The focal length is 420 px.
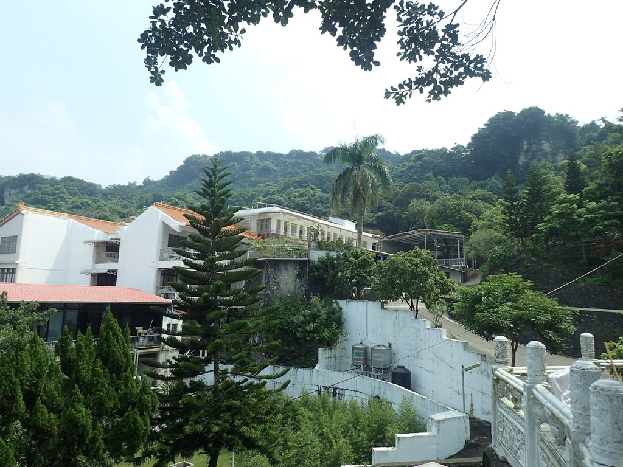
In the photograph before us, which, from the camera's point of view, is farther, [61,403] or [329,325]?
[329,325]

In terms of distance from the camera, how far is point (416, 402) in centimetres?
1062

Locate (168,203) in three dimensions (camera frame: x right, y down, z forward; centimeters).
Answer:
(-1395, -293, 4056)

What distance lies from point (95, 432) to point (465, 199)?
89.1 feet

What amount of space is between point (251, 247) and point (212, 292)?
26.1 feet

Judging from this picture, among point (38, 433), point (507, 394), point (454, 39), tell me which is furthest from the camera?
point (38, 433)

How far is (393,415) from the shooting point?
32.4ft

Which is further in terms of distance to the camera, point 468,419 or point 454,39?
point 468,419

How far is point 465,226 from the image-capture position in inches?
1064

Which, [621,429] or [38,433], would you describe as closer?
[621,429]

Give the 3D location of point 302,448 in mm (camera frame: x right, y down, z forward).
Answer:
(-212, 4840, 9375)

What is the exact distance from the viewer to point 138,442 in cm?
768

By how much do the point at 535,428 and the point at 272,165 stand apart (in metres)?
66.5

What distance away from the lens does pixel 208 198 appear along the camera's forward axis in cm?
1062

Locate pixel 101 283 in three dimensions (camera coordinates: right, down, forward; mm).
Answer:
(-11519, 2750, 22828)

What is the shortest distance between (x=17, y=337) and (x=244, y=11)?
10015 millimetres

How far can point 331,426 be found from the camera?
1022 cm

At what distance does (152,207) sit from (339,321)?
36.2ft

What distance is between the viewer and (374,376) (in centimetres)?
1341

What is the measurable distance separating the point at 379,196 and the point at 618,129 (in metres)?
11.0

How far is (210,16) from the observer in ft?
11.8

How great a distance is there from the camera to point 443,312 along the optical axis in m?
13.2

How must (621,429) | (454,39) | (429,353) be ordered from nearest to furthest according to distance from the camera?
(621,429) → (454,39) → (429,353)
